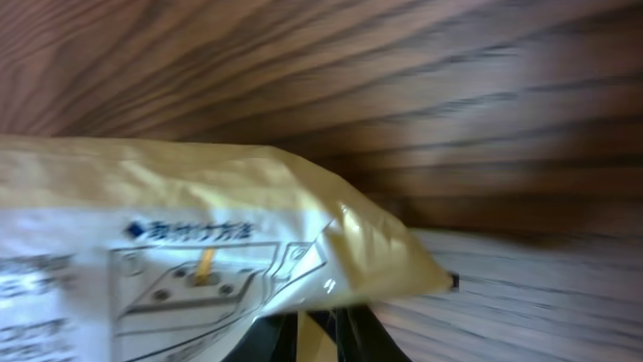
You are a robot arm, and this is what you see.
Would the spot at x=27, y=43 be more than 31 centimeters from the camera in this shot?
1) No
2) Yes
Answer:
1
how far is the spot at x=371, y=87 from the spot at x=155, y=126 in real life
1) 25.1 centimeters
2) 54.0 centimeters
3) 11.6 centimeters
Answer:
3
does the spot at x=371, y=87 sit further than 20 centimeters away from the lens
1) No
2) Yes
Answer:
1
Order the spot at x=155, y=126 and the spot at x=287, y=230 by distance to the camera: which is closest?
1) the spot at x=287, y=230
2) the spot at x=155, y=126
Answer:
1
From where this photo was taken, how far away is the spot at x=521, y=208?
1) 5.7 centimeters
2) 13.5 centimeters
3) 3.7 centimeters
4) 8.8 centimeters
Answer:
4
